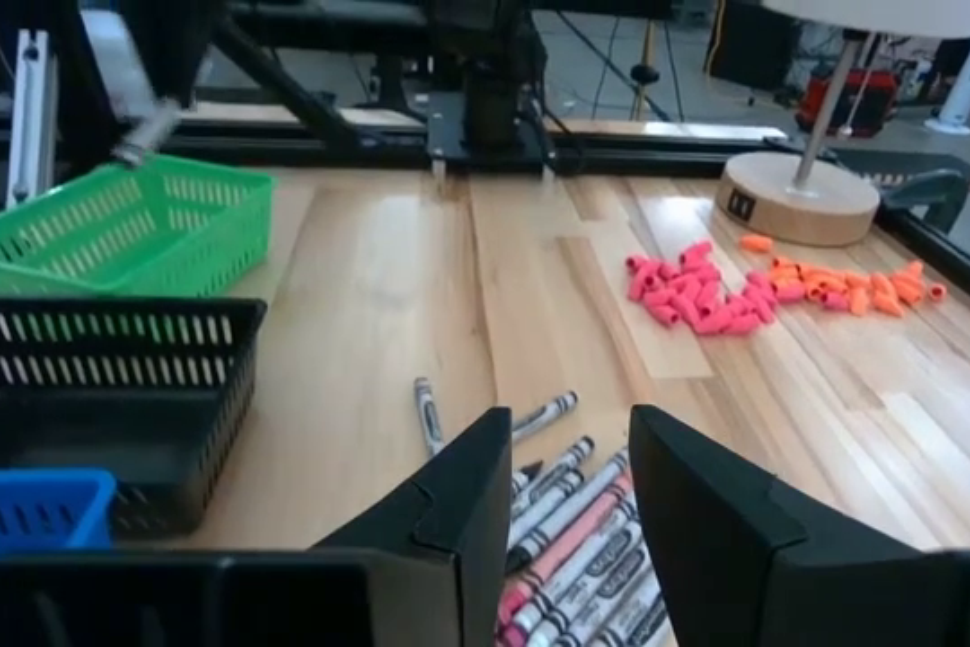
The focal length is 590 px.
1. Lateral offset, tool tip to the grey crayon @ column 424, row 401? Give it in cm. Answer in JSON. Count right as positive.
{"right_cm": -6.3}
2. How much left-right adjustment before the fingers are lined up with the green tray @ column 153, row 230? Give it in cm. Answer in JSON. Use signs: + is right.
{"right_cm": -27.4}
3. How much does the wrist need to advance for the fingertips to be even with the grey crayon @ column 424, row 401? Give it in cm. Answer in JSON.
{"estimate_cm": 18.3}
